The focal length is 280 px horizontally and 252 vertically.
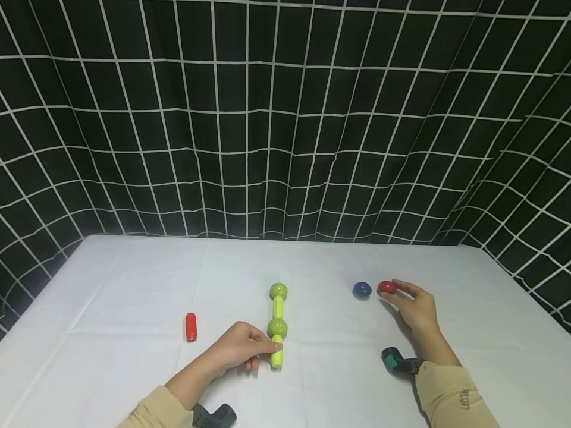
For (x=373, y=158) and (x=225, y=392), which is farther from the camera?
(x=373, y=158)

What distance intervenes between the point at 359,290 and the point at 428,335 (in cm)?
14.4

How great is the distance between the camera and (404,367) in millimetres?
451

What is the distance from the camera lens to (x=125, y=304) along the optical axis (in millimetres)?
501

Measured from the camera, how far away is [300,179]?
606 mm

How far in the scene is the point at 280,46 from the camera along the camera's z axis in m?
0.45

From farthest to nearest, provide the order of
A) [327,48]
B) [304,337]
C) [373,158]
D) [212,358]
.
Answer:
[373,158], [304,337], [327,48], [212,358]

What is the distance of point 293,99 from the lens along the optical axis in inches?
19.55

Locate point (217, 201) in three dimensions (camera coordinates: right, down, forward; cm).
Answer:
(-16.0, -3.3, 65.5)

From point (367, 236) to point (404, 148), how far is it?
10.54 inches

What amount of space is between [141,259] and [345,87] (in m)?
0.56

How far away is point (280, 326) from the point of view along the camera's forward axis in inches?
19.11

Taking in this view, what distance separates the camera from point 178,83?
1.502ft

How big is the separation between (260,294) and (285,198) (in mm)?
238

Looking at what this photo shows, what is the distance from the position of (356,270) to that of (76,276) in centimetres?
59.3

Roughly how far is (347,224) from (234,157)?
33.4cm

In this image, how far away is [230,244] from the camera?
2.204 ft

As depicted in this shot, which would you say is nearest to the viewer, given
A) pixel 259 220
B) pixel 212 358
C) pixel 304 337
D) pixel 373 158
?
pixel 212 358

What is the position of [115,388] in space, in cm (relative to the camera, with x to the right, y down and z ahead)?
(-25.0, 28.5, 39.7)

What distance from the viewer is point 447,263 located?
70.2 cm

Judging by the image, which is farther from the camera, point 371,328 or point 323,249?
point 323,249

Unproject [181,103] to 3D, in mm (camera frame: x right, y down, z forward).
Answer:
(-180, -212, 475)

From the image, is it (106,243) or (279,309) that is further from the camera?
(106,243)
